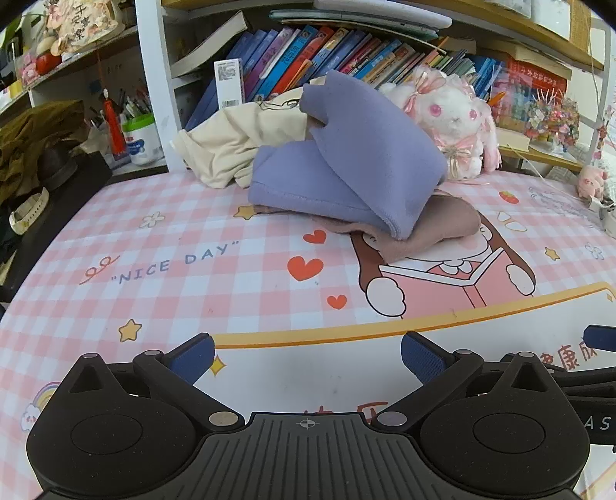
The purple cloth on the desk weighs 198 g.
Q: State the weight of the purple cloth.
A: 198 g
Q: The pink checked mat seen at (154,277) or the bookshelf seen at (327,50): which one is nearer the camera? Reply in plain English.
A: The pink checked mat is closest.
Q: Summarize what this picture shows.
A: A black gripper is held over a desk with a pink checked cover, where crumpled cream, purple and brownish cloths lie in front of a shelf of books and a white plush toy.
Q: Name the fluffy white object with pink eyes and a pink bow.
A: A plush toy
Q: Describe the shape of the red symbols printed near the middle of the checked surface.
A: They are heart-shaped.
